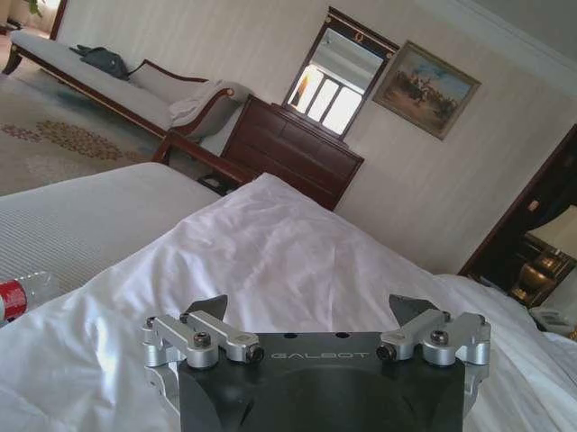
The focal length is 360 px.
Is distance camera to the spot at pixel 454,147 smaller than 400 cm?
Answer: yes
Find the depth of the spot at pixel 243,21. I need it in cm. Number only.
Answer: 330.5
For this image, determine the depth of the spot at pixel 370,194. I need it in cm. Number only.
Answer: 362.3
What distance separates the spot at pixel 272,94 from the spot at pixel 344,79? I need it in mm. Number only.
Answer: 701
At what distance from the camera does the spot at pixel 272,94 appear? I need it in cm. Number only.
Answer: 345.2
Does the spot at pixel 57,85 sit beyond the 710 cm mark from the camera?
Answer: no
